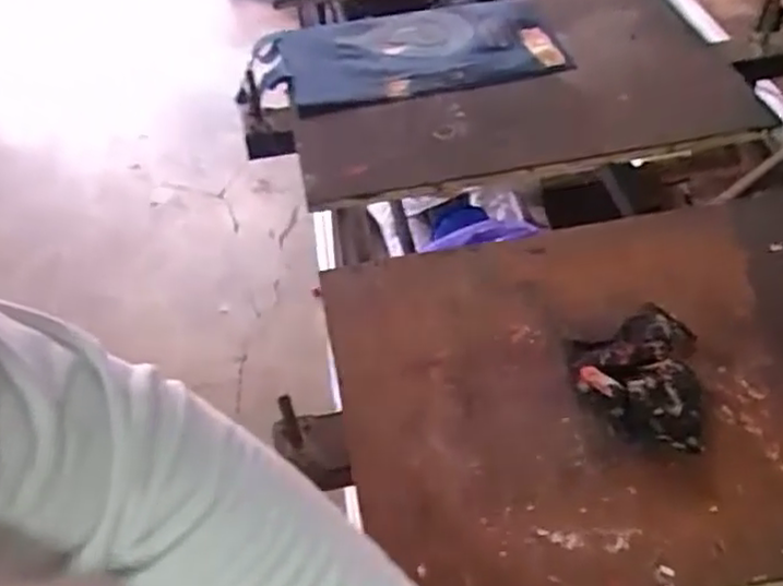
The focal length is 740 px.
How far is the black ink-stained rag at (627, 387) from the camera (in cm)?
68.2
